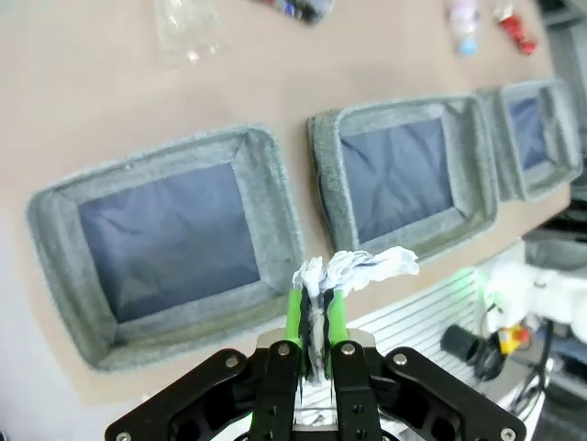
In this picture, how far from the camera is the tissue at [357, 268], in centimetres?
The depth is 14.7 cm.
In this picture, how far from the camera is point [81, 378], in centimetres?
The depth is 37.7 cm.
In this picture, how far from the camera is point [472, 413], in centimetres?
The depth is 7.3 cm.
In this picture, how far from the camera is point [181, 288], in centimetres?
The depth is 40.6 cm.
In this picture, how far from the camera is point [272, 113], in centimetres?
The depth is 42.1 cm.
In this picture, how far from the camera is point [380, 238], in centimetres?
The depth is 49.4 cm.
